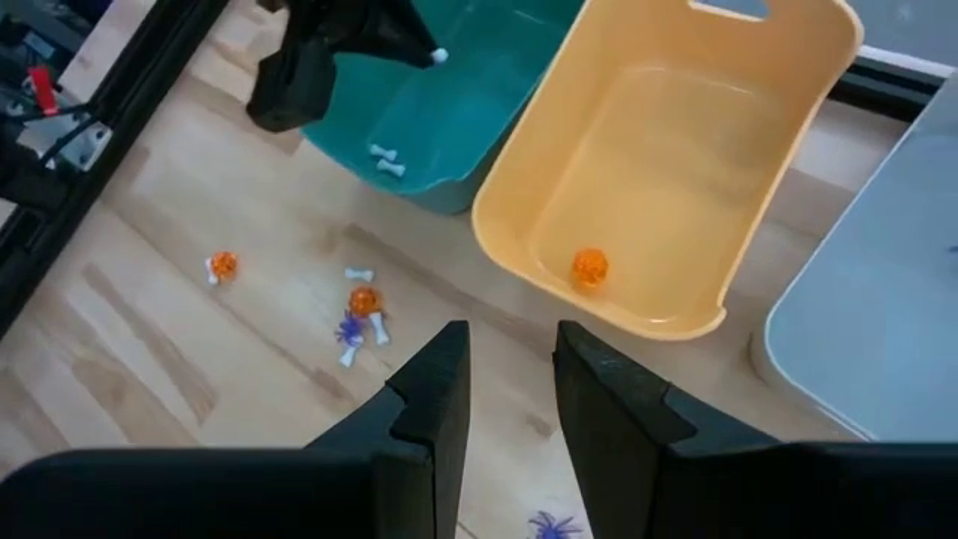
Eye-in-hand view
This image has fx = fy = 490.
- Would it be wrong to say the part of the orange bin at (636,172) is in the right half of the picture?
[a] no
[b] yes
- a
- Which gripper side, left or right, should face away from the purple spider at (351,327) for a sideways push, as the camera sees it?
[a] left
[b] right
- b
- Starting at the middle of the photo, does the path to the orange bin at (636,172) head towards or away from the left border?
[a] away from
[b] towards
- a
